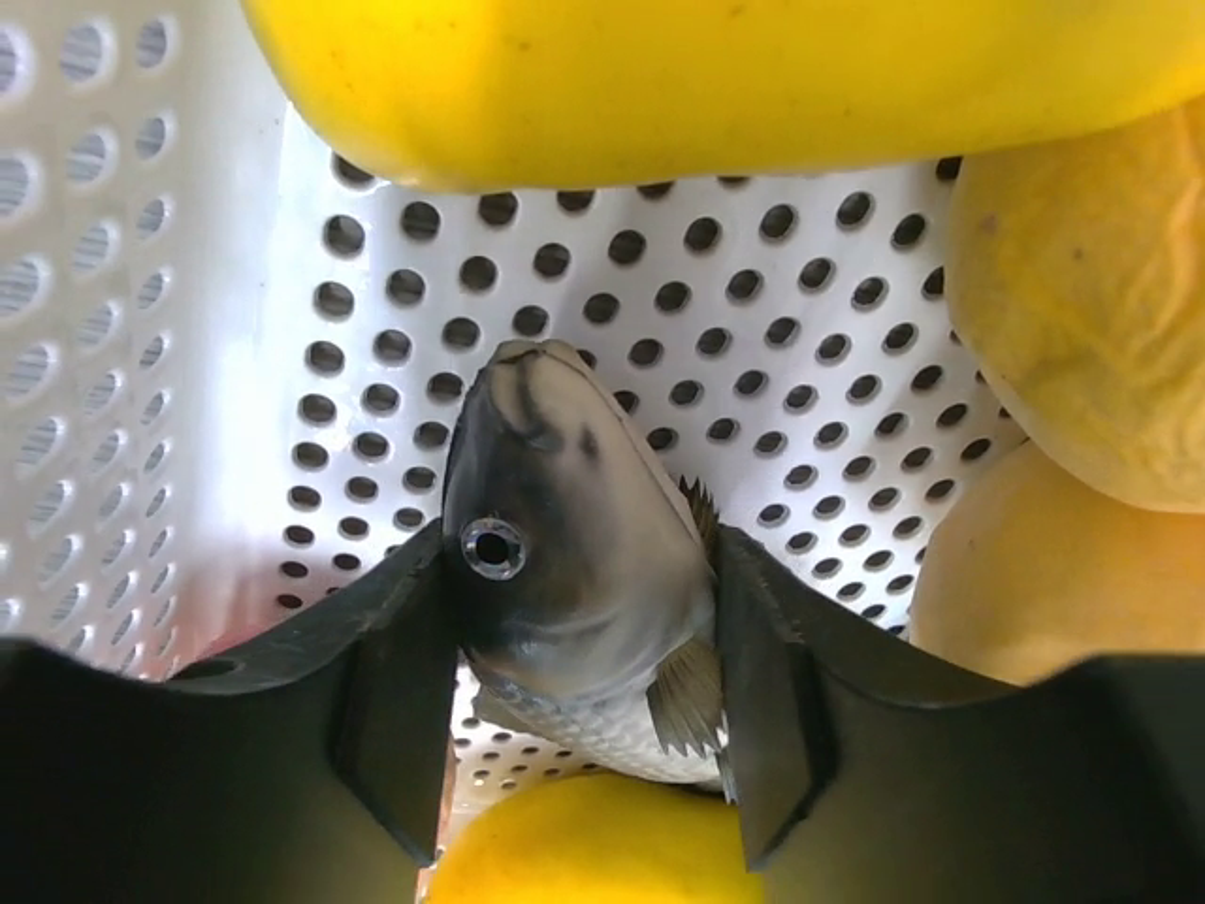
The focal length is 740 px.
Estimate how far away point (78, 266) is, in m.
0.08
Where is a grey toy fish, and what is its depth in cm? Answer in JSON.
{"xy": [565, 547], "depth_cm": 11.4}
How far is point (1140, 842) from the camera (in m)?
0.04
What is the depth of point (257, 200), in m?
0.11
